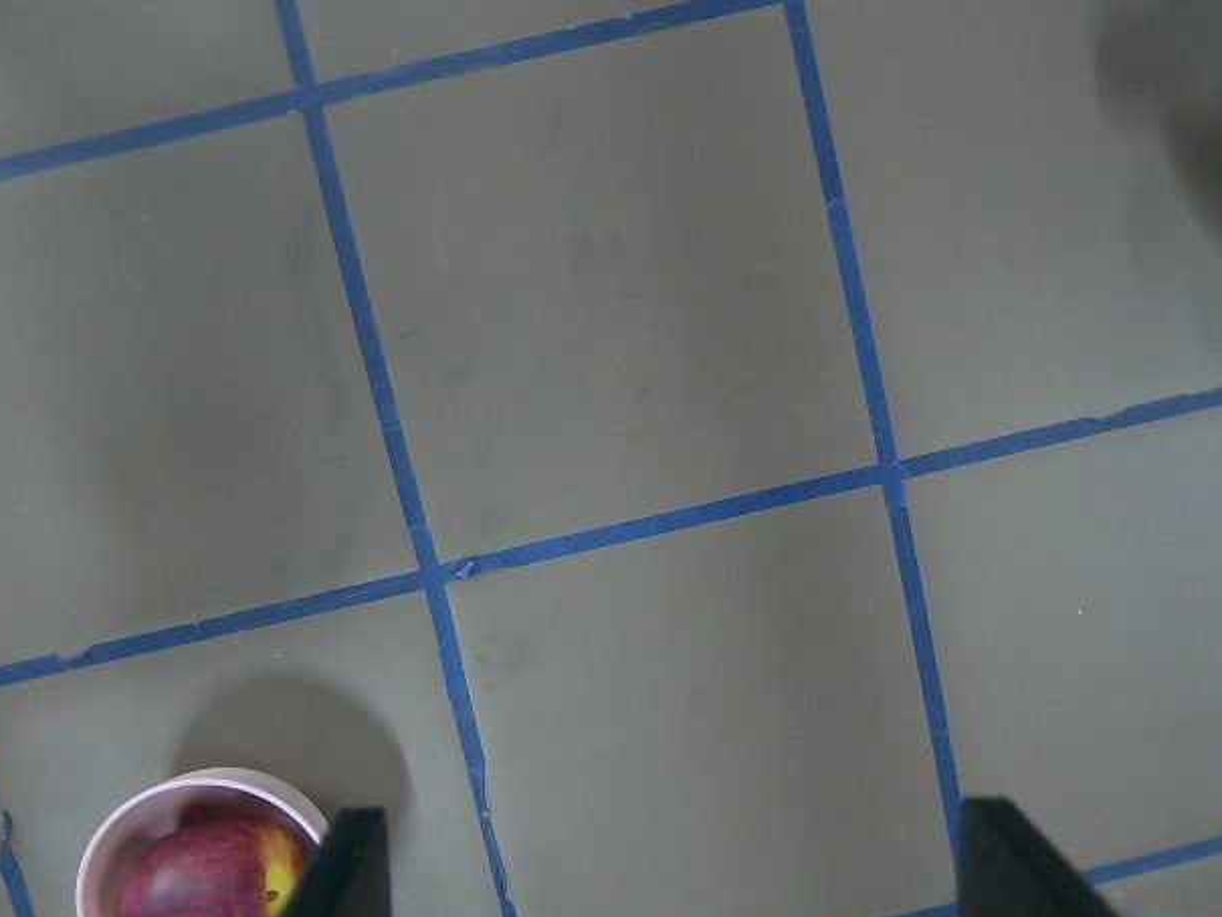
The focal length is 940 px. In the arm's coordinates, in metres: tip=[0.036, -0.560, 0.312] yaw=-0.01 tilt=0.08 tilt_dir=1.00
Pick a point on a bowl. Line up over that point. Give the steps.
Bowl: pixel (215, 792)
Going straight down, the gripper lands at: (602, 581)
Error right in the picture ≈ -0.190 m
Error up in the picture ≈ -0.096 m
Picture right, in the arm's axes = (cos(yaw), sin(yaw)) = (cos(-0.01), sin(-0.01)) = (1.000, -0.010)
Picture up, in the arm's axes = (-sin(yaw), cos(yaw)) = (0.010, 1.000)
Move = error right * picture right + error up * picture up = -0.190 * (1.000, -0.010) + (-0.096) * (0.010, 1.000) = (-0.191, -0.094) m
Target = tip + move = (0.036, -0.560) + (-0.191, -0.094) = (-0.155, -0.654) m
Length of the move = sqrt((-0.191)^2 + (-0.094)^2) = 0.213 m
Lined up already (within 0.02 m)? 0.213 >= 0.02, so no
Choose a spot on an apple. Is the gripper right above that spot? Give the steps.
Apple: pixel (215, 877)
Going straight down, the gripper lands at: (602, 581)
Error right in the picture ≈ -0.177 m
Error up in the picture ≈ -0.121 m
Picture right, in the arm's axes = (cos(yaw), sin(yaw)) = (cos(-0.01), sin(-0.01)) = (1.000, -0.010)
Picture up, in the arm's axes = (-sin(yaw), cos(yaw)) = (0.010, 1.000)
Move = error right * picture right + error up * picture up = -0.177 * (1.000, -0.010) + (-0.121) * (0.010, 1.000) = (-0.178, -0.119) m
Target = tip + move = (0.036, -0.560) + (-0.178, -0.119) = (-0.142, -0.679) m
Length of the move = sqrt((-0.178)^2 + (-0.119)^2) = 0.214 m
Lined up (within 0.02 m)? 0.214 >= 0.02, so no
